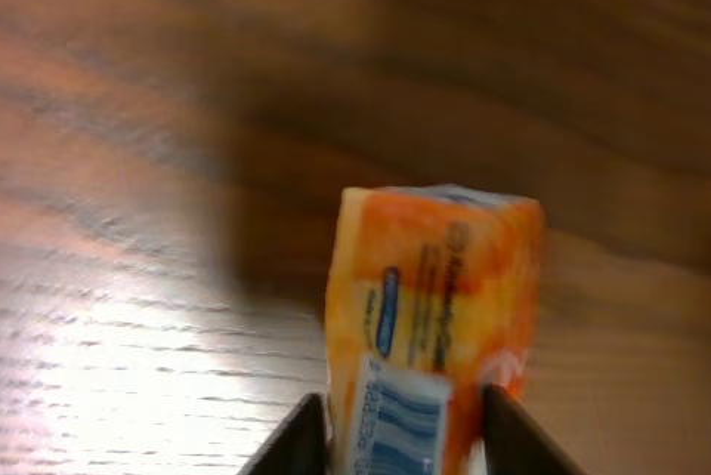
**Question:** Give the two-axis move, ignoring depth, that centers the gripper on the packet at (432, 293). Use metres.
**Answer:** right by 0.007 metres, up by 0.033 metres

